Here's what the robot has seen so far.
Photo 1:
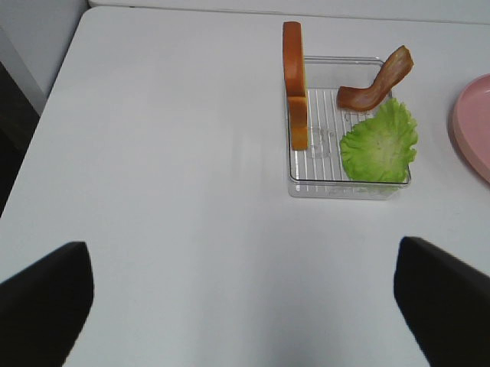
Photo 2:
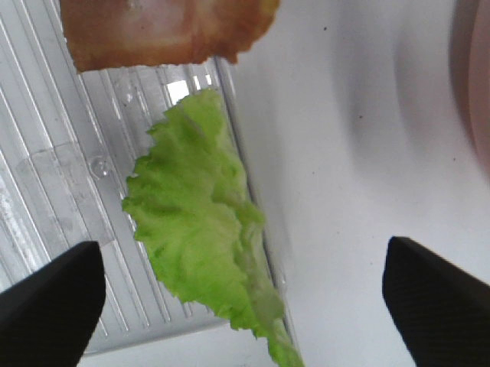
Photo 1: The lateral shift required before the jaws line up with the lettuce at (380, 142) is 18 centimeters to the right.
